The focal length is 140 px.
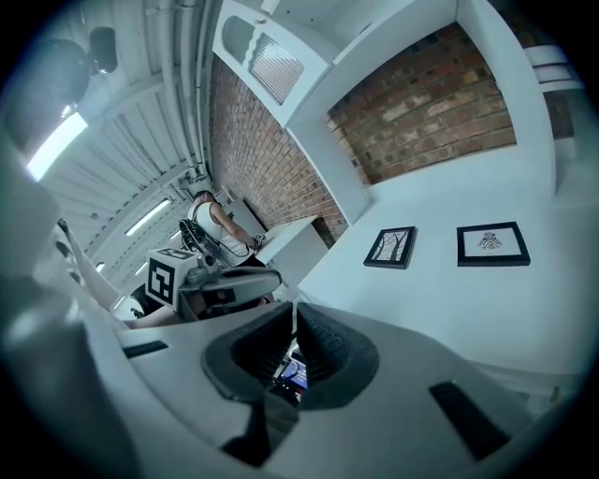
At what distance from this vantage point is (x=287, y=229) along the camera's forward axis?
1.471 m

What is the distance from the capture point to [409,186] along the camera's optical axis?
507 mm

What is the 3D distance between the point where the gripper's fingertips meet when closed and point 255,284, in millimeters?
87

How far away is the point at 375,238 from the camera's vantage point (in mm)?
441

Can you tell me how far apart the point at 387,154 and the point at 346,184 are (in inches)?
10.23

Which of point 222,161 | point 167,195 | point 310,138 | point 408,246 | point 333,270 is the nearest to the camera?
point 408,246

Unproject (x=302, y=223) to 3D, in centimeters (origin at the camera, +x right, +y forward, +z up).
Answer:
(5.4, 132.0, 11.6)

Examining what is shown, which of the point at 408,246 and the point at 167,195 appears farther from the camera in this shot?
the point at 167,195

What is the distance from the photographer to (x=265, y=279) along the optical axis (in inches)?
7.22

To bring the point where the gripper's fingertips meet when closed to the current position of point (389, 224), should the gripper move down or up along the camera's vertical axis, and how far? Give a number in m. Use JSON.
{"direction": "up", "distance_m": 0.090}

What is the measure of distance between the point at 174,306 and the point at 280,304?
158 millimetres

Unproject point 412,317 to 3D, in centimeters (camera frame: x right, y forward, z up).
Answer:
(20.1, 18.6, -14.4)

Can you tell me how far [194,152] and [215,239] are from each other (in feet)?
6.114

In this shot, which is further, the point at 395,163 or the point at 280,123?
the point at 395,163

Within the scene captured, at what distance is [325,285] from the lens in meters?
0.406

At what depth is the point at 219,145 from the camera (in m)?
1.723

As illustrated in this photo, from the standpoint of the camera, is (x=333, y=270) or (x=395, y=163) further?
(x=395, y=163)

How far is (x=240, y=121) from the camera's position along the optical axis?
42.77 inches

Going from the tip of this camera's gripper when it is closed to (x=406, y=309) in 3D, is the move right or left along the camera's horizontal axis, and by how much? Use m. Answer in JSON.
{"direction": "right", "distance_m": 0.209}

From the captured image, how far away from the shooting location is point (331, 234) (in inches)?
51.99

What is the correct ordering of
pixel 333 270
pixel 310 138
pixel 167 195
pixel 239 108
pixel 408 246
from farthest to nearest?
pixel 167 195 → pixel 239 108 → pixel 310 138 → pixel 333 270 → pixel 408 246

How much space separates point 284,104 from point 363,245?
1.894 ft

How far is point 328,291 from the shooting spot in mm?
378

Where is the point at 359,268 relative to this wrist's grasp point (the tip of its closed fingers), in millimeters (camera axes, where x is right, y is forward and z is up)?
(186, 272, -40)

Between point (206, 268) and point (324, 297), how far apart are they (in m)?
0.301

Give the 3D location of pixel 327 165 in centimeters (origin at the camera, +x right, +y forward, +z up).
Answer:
(13.0, 56.8, 30.4)

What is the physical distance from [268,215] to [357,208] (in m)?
1.682
